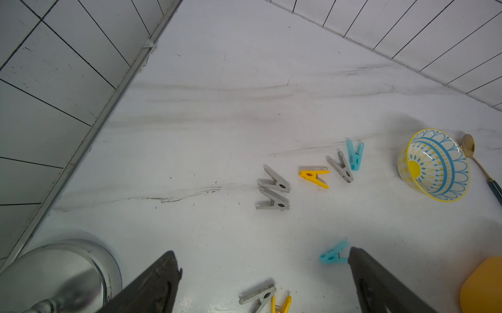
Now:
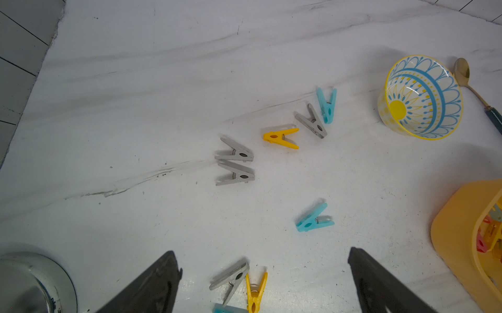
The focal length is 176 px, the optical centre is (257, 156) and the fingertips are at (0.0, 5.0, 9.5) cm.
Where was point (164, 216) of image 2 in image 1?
[208, 228]
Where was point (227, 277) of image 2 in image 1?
[255, 294]
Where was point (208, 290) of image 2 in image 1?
[238, 304]
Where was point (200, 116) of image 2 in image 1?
[250, 147]
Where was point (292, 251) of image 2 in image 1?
[314, 280]
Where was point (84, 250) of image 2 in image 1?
[135, 247]
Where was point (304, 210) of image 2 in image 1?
[328, 244]
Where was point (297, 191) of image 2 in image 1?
[323, 226]
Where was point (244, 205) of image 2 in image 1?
[276, 231]
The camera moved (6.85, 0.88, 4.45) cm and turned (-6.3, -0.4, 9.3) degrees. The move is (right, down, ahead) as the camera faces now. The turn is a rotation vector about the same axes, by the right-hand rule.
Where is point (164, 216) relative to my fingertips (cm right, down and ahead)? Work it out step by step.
Same point in image 1: (208, 228)
Lens distortion: small
With the camera's turn undone = (208, 228) rotated by (6.3, 0.4, -9.3) degrees = (221, 213)
Shift in x = 221 − 164 = 57 px
Pixels from centre = 221 − 257 = -36 px
Depth = (focal length × move right − pixels from centre × move ahead) ÷ shift = (176 × 6.85 − (-36) × 4.45) ÷ 57 = (1205.6 − (-160.2)) ÷ 57 = 1365.8 ÷ 57 = 24.0 cm
Right of the camera ≈ -12.8 cm
Down from the camera ≈ 7.7 cm
Offset = (right, down, depth) − fingertips = (-12.8, 7.7, 24.0) − (0.0, 5.0, 9.5) = (-12.8, 2.7, 14.5) cm
If I closed now, would that point be between the fingertips? no
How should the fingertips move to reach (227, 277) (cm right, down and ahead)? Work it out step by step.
Same point in image 1: (255, 294)
Lens distortion: small
With the camera's turn undone = (255, 294) rotated by (6.3, 0.4, -9.3) degrees = (276, 264)
Shift in x = 276 − 227 = 49 px
Pixels from centre = 276 − 257 = 19 px
Depth = (focal length × move right − pixels from centre × move ahead) ÷ shift = (176 × 6.85 − 19 × 4.45) ÷ 49 = (1205.6 − 84.55) ÷ 49 = 1121.05 ÷ 49 = 22.9 cm
Right of the camera ≈ -4.1 cm
Down from the camera ≈ 14.8 cm
Offset = (right, down, depth) − fingertips = (-4.1, 14.8, 22.9) − (0.0, 5.0, 9.5) = (-4.1, 9.8, 13.4) cm
If I closed now, would that point be between the fingertips? no
